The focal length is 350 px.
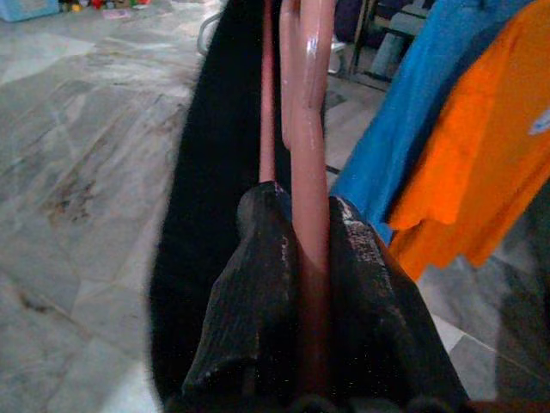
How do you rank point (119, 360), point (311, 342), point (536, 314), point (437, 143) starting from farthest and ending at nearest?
point (536, 314)
point (119, 360)
point (437, 143)
point (311, 342)

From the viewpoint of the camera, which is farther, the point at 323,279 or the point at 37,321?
the point at 37,321

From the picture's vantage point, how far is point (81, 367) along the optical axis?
721 mm

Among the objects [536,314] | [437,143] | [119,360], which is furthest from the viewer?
[536,314]

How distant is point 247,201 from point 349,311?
3.7 cm

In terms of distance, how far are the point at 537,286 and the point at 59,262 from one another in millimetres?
1269

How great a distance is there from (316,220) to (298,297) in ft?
0.054

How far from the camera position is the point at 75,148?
1143 mm

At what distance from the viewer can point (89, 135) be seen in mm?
1194

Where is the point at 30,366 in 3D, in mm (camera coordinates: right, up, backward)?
(-502, -332, -716)

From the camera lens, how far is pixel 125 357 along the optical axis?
74.3 centimetres

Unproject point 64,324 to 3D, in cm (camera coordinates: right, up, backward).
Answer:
(-46.9, -26.9, -77.5)

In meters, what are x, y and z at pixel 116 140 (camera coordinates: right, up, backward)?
(-0.544, 0.215, -1.189)

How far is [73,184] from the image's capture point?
1037 millimetres

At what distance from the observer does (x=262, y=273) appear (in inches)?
2.39

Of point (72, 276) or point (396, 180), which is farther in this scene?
point (72, 276)

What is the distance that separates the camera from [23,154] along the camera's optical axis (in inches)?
43.28

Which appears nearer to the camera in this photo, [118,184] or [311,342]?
[311,342]

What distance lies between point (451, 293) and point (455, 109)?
0.737 metres

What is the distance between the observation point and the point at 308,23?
3.24 inches

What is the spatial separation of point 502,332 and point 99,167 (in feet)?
3.994

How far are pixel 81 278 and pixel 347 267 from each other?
938 millimetres

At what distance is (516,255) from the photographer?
1038 millimetres
